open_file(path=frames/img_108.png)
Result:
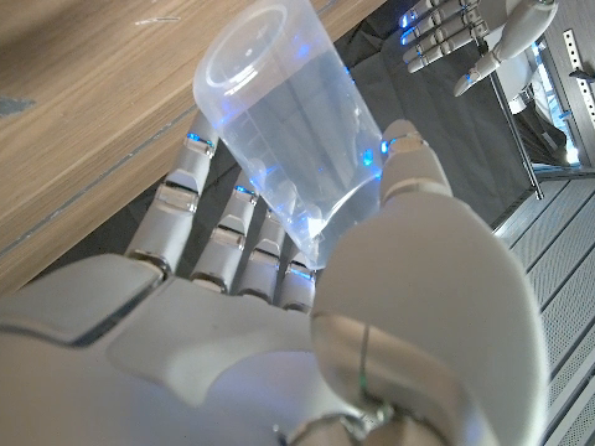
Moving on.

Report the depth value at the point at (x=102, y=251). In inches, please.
26.5 inches.
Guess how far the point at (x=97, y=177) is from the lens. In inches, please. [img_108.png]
14.3 inches.
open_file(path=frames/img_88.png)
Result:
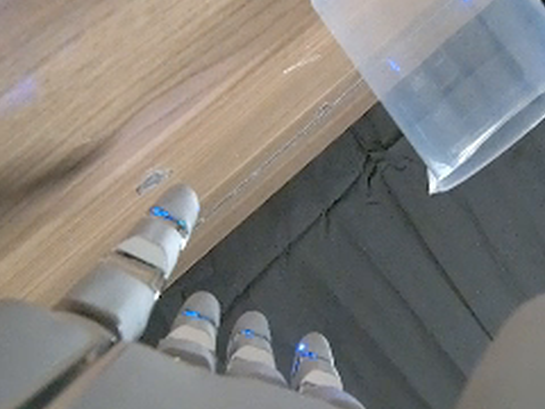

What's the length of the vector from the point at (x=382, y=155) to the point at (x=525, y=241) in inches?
12.9 inches.
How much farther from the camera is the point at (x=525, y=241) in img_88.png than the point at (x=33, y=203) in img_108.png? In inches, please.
23.4 inches.
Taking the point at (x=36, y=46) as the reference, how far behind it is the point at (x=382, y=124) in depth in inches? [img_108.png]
28.4 inches.
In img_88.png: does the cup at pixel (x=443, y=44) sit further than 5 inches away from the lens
Yes.
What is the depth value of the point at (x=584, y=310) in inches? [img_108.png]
49.7 inches.
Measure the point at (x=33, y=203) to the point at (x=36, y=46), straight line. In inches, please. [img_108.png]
8.5 inches.
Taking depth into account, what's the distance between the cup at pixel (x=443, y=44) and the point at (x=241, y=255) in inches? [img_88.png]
26.0 inches.
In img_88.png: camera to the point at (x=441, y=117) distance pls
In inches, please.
7.2 inches.
